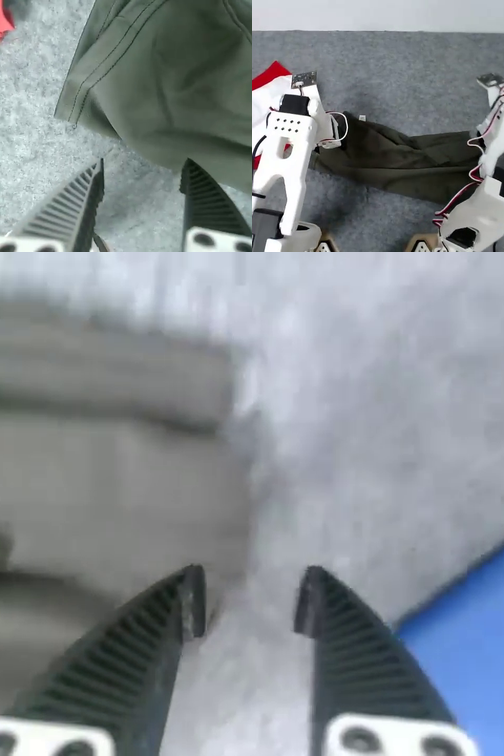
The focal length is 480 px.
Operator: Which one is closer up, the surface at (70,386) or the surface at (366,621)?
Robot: the surface at (366,621)
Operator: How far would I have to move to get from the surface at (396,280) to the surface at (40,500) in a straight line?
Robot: 132 mm
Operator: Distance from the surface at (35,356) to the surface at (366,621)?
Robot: 121 mm
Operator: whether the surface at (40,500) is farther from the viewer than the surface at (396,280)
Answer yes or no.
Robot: yes
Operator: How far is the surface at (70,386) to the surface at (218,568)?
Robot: 81 mm
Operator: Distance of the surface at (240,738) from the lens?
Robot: 216 mm
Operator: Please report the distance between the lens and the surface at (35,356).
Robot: 142 mm
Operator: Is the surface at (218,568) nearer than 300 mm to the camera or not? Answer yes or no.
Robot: yes
